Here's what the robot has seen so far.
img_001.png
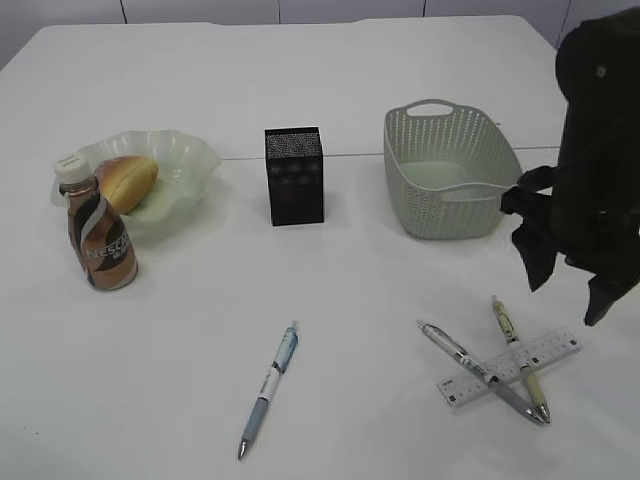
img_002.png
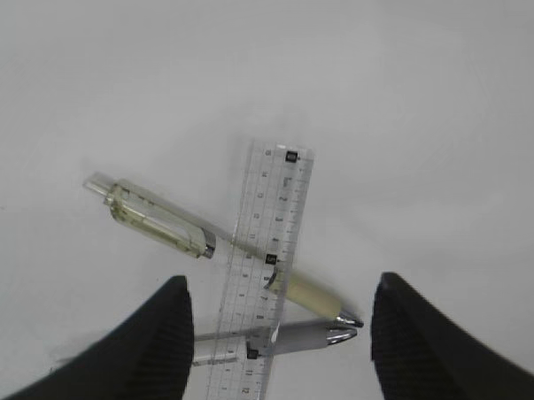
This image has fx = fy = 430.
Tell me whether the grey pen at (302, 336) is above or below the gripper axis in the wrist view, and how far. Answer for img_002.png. down: 0.082 m
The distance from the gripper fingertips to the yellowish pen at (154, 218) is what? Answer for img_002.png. about 0.097 m
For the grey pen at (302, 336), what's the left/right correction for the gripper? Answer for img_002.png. right: 0.012 m
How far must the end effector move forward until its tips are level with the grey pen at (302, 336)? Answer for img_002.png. about 0.069 m
